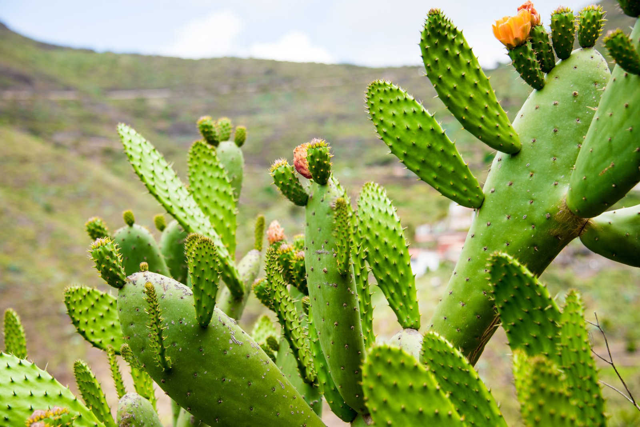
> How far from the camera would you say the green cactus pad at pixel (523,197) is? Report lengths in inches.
25.6 inches from the camera.
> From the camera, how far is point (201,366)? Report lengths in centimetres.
56.9 centimetres or so.
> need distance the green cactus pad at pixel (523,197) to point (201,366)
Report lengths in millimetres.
My estimate is 383 millimetres.
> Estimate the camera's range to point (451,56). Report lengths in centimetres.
65.7 centimetres.
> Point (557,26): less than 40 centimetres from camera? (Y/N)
N
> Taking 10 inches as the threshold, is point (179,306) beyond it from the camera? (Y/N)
Y
